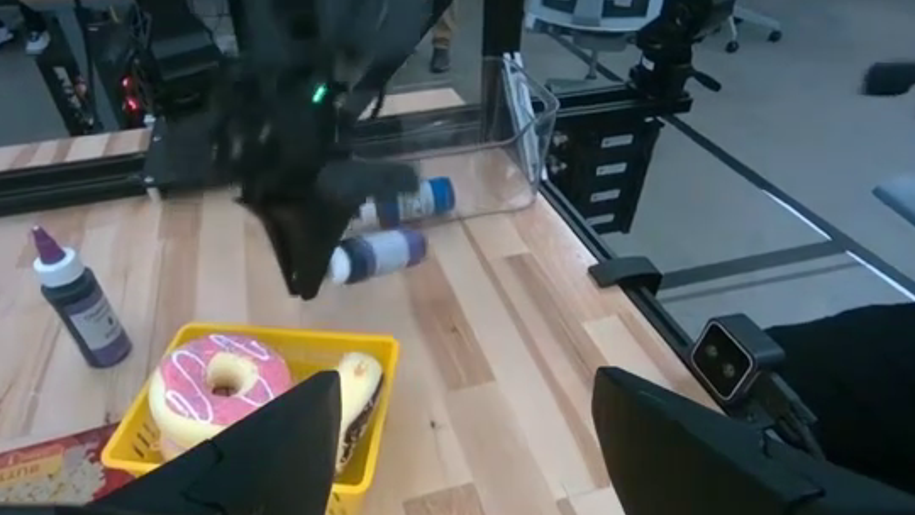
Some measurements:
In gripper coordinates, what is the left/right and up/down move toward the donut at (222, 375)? left: 136mm, down: 107mm
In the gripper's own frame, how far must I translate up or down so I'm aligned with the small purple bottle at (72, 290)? down: 72mm
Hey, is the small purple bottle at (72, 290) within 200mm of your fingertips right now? no
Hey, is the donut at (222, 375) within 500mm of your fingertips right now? yes
